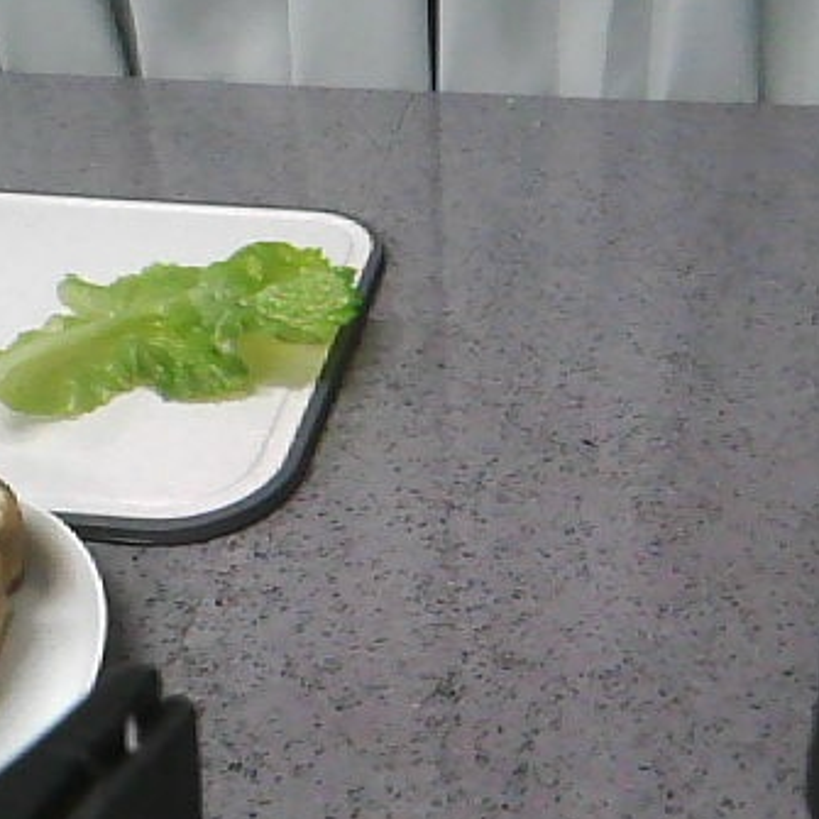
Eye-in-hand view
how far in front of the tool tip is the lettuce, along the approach Ignoring sideways offset, the lettuce is ahead of the fingertips along the approach axis by 0.361 metres.
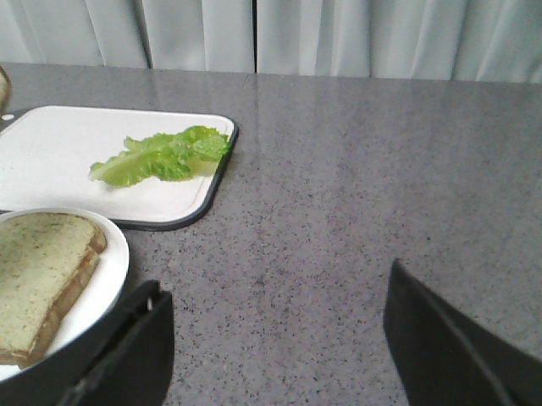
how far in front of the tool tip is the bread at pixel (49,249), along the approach Ignoring sideways offset, the bread at pixel (49,249) is ahead of the fingertips along the approach axis by 0.215 metres.
